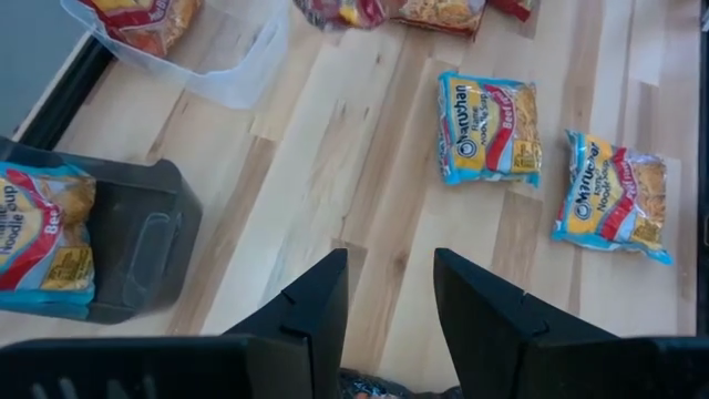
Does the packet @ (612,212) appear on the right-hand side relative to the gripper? yes
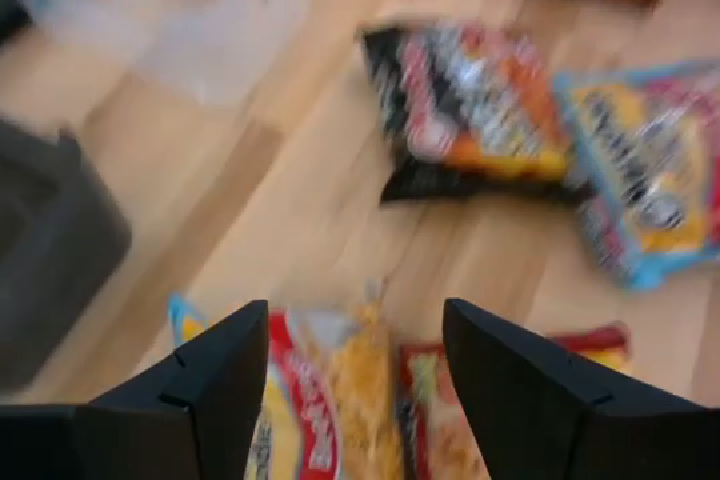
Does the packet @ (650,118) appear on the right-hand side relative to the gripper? yes
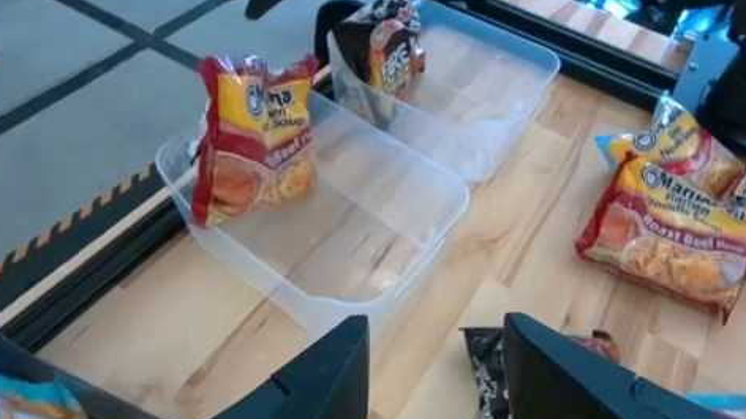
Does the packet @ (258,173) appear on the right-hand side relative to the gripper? no
